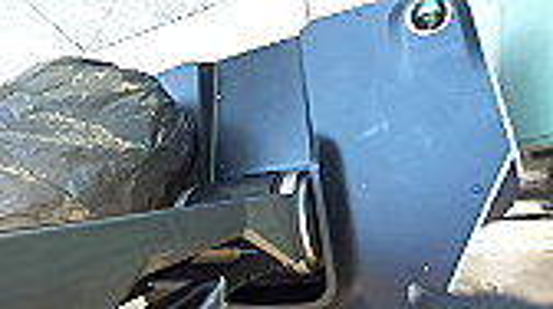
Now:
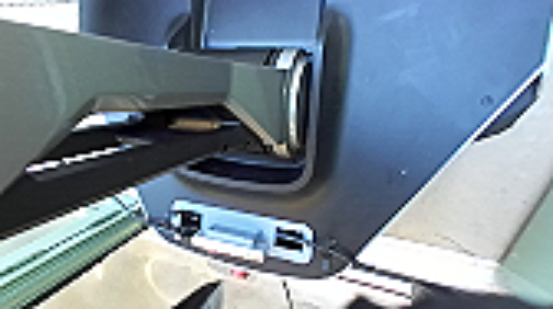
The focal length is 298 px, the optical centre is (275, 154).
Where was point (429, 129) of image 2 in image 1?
[434, 223]
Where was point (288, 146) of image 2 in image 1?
[306, 262]
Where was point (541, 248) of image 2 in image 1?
out of view
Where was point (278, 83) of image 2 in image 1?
[285, 207]
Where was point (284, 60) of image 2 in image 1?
[287, 185]
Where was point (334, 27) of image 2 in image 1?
[324, 149]
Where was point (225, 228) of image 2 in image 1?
out of view
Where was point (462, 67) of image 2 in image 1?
[443, 163]
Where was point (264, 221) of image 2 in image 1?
out of view
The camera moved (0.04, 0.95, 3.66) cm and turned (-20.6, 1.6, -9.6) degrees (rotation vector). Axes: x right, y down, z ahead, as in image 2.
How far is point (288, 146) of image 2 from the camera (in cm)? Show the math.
Same point in image 1: (306, 262)
Lens distortion: small
Without the rotation = (306, 262) rotated by (20.6, -1.6, 9.6) degrees = (287, 154)
Parallax in y = 154 − 146 = 8 px, too small to triangulate
Estimated depth ≈ 33.2 cm
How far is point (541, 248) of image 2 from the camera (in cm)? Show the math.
Same point in image 1: out of view, so can't triangulate
Estimated depth ≈ 57.0 cm
